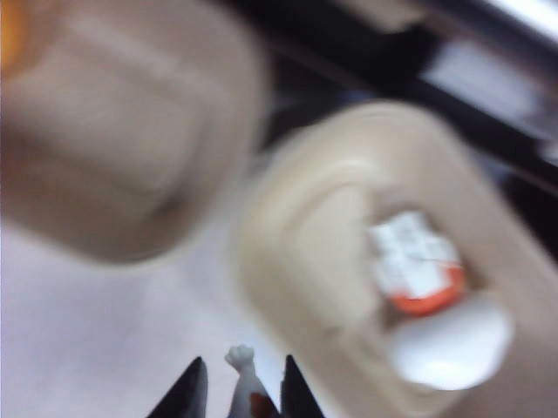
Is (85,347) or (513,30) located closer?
(513,30)

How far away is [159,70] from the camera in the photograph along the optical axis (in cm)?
20.0

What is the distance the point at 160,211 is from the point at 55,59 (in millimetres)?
90

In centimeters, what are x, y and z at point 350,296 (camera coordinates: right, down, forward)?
(3.5, 4.7, 21.0)

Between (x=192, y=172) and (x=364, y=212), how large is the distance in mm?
93

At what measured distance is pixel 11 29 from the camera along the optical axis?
180 millimetres

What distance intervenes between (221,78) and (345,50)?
5.8cm

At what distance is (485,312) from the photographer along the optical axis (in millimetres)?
188

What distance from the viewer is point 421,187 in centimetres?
20.2

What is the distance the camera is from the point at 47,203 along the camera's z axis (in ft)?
0.621

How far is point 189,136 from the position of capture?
8.08 inches

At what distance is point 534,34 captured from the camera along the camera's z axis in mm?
104

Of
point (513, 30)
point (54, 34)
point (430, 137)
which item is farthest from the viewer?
point (54, 34)

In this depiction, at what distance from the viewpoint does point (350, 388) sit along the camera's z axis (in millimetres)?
190

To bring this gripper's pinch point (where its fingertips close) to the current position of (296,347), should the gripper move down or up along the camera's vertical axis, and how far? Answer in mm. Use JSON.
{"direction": "down", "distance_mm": 24}

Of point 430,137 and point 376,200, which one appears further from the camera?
point 376,200

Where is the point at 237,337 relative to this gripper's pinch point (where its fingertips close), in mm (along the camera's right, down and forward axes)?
(-16, 32, 115)

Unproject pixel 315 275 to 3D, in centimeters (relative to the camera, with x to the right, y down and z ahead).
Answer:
(1.6, 3.5, 20.6)

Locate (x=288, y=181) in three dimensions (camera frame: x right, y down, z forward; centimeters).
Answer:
(0.2, -1.2, 18.8)

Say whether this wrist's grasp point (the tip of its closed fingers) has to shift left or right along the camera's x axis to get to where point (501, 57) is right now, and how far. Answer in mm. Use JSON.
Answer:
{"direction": "right", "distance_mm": 71}

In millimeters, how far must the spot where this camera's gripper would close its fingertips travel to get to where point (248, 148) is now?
90

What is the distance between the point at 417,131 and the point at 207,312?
0.447 feet

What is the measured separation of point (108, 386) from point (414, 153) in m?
0.191

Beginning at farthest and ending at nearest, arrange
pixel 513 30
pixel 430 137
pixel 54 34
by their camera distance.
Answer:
pixel 54 34 > pixel 430 137 > pixel 513 30

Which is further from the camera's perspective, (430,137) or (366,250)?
(366,250)

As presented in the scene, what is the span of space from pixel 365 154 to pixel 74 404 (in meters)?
0.196

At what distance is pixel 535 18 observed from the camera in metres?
0.100
